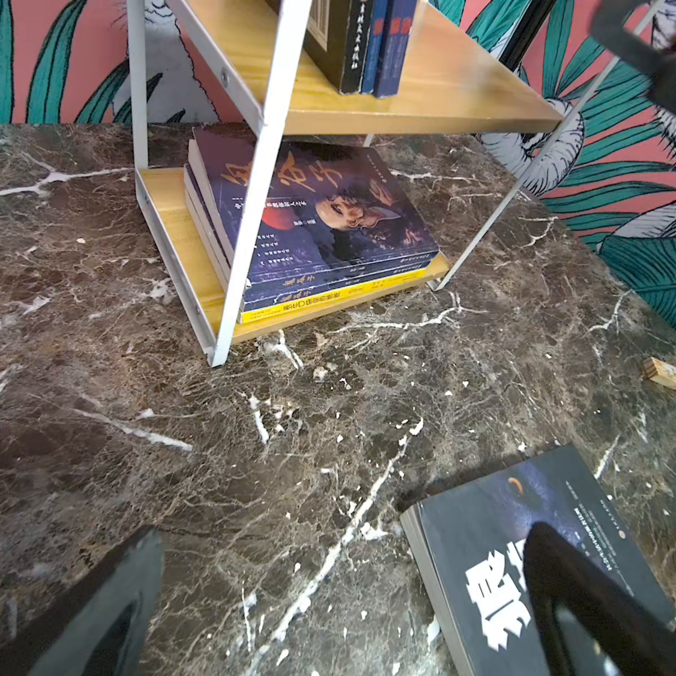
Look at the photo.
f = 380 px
Question: For a loop over y counting up from 0 in top-left-origin pixel coordinates, which is reached first, the wolf book @ (464, 524) or the yellow book @ (336, 296)?
Answer: The yellow book

Question: Reading the scene right to left like a line of text, which comes first, the wolf book @ (464, 524) or the yellow book @ (336, 296)?
Answer: The wolf book

Question: If you pull the top board @ (458, 99) toward the centre of the photo, on which side of it are you, left or right?
Answer: Left

Question: Were the wolf book @ (464, 524) exchanged with an item placed at the very middle of the picture, in which direction, left or right, would the item be carried?
Answer: Right

Question: To set a sponge in the opposite half of the image from the part of the top board @ (458, 99), should the robot put it in the left or right half?
Answer: Left

